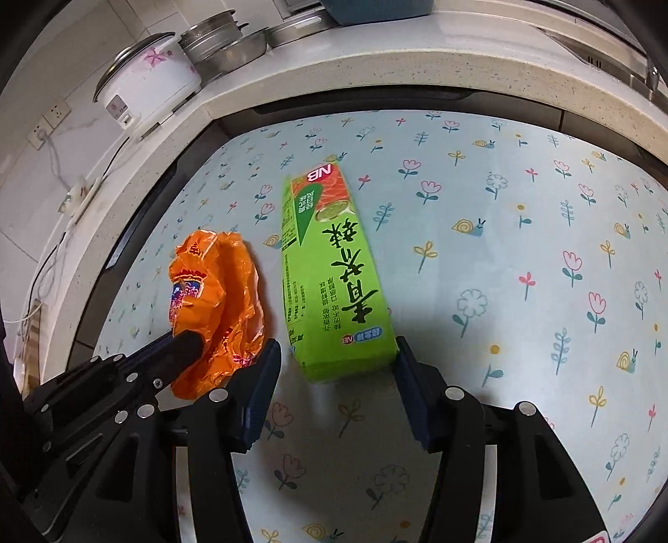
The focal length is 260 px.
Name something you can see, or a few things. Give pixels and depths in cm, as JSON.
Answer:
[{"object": "green tea carton", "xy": [334, 284], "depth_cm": 13.0}]

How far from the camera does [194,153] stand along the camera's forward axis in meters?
0.344

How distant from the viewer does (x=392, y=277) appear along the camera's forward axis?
0.145 metres

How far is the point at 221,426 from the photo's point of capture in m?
0.063

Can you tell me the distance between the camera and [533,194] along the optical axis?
0.135 metres

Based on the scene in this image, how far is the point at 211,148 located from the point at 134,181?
0.152 meters

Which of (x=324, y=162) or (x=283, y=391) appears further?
(x=324, y=162)

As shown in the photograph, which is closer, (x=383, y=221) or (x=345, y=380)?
(x=345, y=380)

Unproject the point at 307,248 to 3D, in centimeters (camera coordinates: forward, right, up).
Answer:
(14.9, -1.6, 1.9)

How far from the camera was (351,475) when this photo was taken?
0.328 feet

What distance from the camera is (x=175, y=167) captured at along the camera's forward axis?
32.2cm

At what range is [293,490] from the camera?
0.339 ft

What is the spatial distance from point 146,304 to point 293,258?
0.644 feet

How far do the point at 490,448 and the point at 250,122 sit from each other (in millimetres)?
463

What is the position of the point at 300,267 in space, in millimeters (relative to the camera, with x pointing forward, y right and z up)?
(144, -20, 7)

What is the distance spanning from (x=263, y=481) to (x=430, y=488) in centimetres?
9.0

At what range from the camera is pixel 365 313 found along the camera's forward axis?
0.117 m

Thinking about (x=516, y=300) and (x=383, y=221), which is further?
(x=383, y=221)
